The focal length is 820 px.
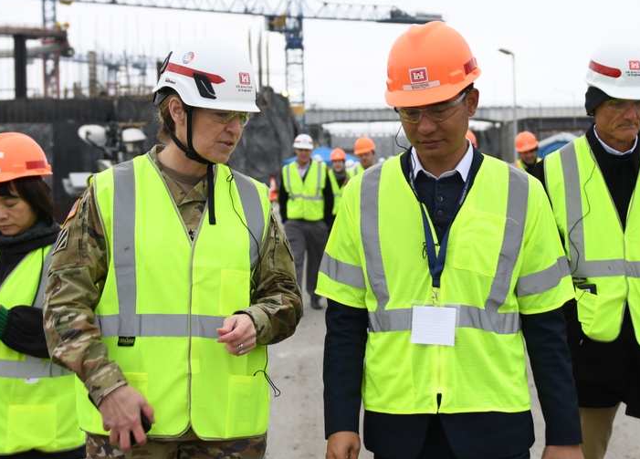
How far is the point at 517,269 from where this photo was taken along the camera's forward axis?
8.63ft

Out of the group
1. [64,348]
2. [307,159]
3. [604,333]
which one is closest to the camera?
[64,348]

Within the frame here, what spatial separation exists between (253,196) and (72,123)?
2710 cm

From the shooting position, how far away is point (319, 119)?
74.2m

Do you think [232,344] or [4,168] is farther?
[4,168]

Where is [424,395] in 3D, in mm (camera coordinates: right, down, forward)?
(322, 514, 2527)

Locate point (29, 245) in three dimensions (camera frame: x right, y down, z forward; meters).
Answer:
(-1.21, 0.07, 3.41)

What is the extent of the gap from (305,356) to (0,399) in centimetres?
531

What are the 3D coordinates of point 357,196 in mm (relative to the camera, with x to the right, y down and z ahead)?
(127, -112, 2779)

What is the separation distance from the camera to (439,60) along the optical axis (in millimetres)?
2585

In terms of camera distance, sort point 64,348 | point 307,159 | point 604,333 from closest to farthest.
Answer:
1. point 64,348
2. point 604,333
3. point 307,159

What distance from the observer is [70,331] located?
8.48 ft

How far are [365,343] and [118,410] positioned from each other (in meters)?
0.83

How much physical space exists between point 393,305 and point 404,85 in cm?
70

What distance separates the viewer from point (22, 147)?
3.52 m

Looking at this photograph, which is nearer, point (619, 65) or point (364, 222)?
point (364, 222)

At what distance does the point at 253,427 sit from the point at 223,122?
3.43ft

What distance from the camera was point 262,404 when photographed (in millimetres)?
2804

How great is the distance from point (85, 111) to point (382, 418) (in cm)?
3040

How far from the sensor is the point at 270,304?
9.26ft

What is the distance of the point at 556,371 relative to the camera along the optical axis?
265 centimetres

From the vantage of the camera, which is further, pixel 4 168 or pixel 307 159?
pixel 307 159

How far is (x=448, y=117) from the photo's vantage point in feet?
8.55
